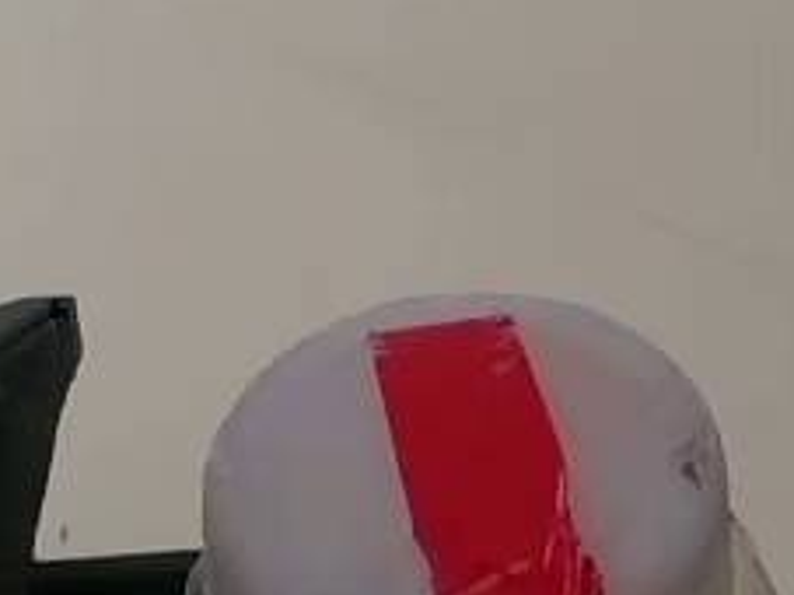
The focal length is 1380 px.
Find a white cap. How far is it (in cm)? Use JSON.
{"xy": [463, 498], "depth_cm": 8.9}
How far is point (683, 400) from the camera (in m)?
0.095
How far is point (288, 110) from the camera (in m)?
0.497
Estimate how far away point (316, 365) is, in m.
0.100
